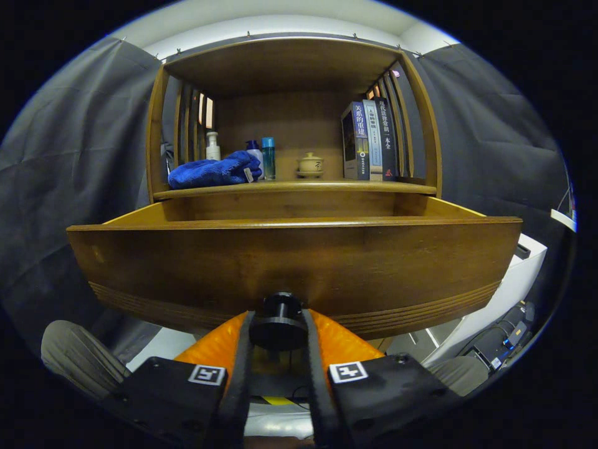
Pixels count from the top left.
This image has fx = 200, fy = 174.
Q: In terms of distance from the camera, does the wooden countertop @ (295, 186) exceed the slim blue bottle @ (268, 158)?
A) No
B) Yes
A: A
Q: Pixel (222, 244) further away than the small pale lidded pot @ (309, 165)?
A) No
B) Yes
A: A
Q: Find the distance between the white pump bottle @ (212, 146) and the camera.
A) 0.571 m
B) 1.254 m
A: A
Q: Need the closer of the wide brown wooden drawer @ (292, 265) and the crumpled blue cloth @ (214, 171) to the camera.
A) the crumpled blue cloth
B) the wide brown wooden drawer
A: B
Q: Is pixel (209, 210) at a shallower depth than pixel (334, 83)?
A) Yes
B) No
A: A
